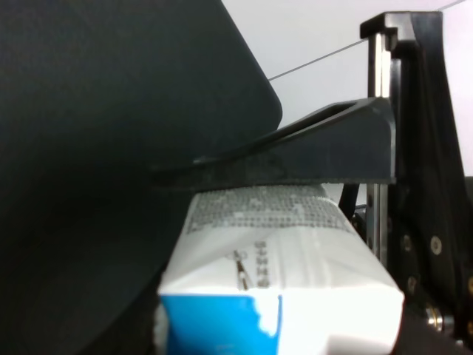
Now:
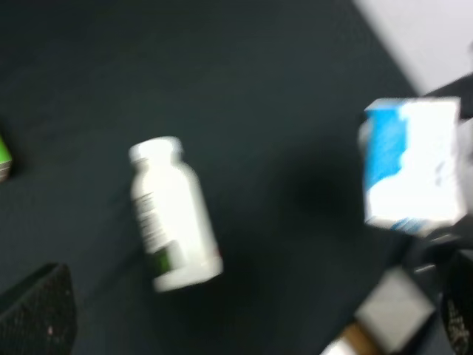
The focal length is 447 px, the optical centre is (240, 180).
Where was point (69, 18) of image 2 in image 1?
out of view
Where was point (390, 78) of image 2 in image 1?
[218, 25]
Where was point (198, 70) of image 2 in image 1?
out of view
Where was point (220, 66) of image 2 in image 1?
out of view
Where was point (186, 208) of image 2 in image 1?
out of view
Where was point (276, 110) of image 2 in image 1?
[56, 76]
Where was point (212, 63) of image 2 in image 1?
out of view
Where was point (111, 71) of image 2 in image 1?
out of view
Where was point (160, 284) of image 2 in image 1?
out of view
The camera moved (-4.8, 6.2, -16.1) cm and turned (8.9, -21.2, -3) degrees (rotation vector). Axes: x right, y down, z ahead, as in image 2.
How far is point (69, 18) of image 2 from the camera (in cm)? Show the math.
Same point in image 1: out of view, so can't triangulate
Depth by eye ≈ 46.9 cm
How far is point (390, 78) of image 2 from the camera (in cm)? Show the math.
Same point in image 1: (218, 25)
Lens distortion: small
Without the rotation = (218, 25) rotated by (-8.9, 21.2, 3) degrees = (393, 97)
Parallax in y = 97 − 78 = 19 px
Pixels from centre = 97 − 180 = -83 px
Depth = (focal length × move down − pixels from centre × move ahead) ÷ parallax = (447 × 6.2 − (-83) × (-16.1)) ÷ 19 = (2771.4 − 1336.3) ÷ 19 = 1435.1 ÷ 19 = 75.5 cm
